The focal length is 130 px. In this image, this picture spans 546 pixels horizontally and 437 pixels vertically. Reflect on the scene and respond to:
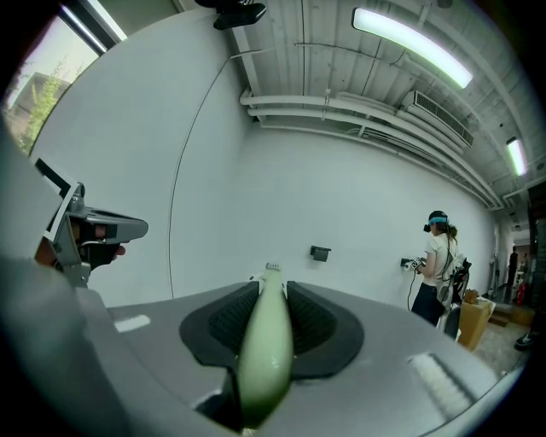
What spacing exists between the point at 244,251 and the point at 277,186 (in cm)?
80.6

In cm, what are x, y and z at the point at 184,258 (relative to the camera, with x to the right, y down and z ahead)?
(-72.4, 32.5, 91.1)

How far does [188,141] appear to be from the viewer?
746mm

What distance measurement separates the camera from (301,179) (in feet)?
4.643

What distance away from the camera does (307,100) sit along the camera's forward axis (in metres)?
1.045

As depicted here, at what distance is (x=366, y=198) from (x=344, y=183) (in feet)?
1.016

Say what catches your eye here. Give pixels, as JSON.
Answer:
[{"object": "person", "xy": [434, 265]}, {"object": "handle", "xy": [267, 349]}]

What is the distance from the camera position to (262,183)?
1.465m

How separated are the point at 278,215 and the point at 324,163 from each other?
2.780ft

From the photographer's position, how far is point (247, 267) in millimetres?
1300

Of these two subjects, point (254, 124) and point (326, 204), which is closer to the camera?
point (326, 204)

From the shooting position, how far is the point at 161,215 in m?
0.669

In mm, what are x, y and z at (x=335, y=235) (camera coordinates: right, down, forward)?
(649, 182, 1252)

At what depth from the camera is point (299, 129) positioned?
1.483 meters

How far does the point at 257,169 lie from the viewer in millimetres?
1509

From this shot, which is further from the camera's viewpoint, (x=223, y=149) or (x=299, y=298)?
(x=223, y=149)

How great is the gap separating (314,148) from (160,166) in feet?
5.227

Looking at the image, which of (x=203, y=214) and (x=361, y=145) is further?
(x=361, y=145)
